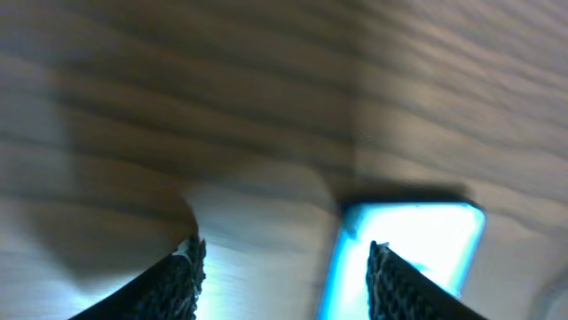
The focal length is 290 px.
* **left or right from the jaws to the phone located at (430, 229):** right
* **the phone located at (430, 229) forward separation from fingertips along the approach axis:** 2.9 cm
